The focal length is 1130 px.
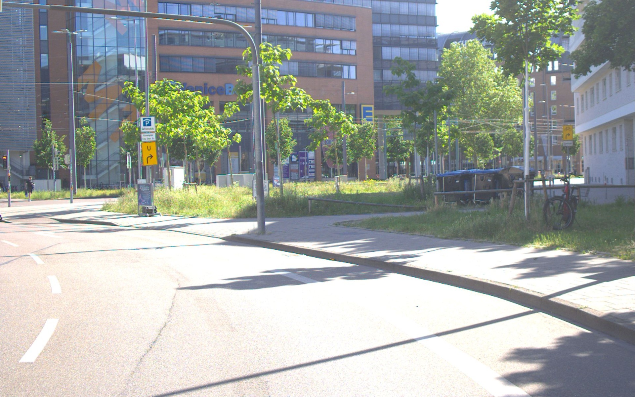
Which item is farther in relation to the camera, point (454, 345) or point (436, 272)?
point (436, 272)

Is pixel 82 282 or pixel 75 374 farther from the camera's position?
pixel 82 282

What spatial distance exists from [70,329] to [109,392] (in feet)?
11.7

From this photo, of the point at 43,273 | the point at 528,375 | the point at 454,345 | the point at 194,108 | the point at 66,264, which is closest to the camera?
the point at 528,375

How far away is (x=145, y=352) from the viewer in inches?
388

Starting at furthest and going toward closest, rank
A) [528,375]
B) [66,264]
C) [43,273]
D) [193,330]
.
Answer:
[66,264], [43,273], [193,330], [528,375]

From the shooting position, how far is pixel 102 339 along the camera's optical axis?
10746 millimetres

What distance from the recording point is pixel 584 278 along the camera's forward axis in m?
14.0

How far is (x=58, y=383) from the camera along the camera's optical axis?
329 inches

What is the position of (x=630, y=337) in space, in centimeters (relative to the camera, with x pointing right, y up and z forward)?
(286, -129, 1028)

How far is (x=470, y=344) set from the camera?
10.0m

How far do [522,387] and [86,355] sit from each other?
3760 millimetres

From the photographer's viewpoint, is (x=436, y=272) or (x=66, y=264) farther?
(x=66, y=264)

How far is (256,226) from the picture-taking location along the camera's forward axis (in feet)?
104

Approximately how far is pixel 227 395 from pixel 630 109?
55539 mm

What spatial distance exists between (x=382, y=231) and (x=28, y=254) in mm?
8037

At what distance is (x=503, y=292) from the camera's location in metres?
13.8

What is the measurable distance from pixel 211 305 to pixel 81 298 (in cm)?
210

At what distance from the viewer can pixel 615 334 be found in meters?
10.6

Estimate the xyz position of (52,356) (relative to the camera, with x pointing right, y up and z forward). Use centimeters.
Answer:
(-224, -137, 966)

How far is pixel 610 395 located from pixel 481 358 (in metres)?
1.63

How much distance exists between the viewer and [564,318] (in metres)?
11.7

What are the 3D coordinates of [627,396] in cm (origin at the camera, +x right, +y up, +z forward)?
(218, -140, 792)
